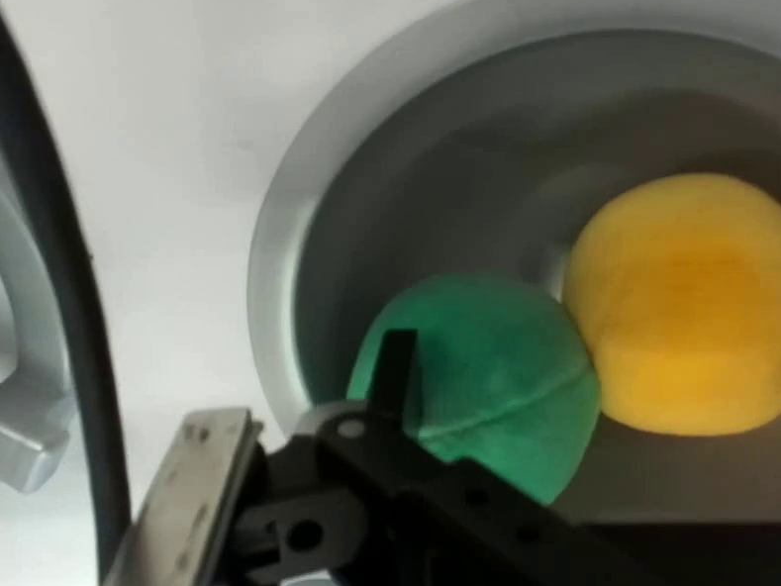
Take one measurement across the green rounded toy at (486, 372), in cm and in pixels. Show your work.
True size ≈ 5.3 cm
Opposite edges: (374, 324), (596, 420)
Size in pixels = √((596 - 374)² + (420 - 324)²) = 242 px
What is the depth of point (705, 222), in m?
0.145
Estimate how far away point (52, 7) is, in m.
0.147
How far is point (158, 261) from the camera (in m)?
0.172
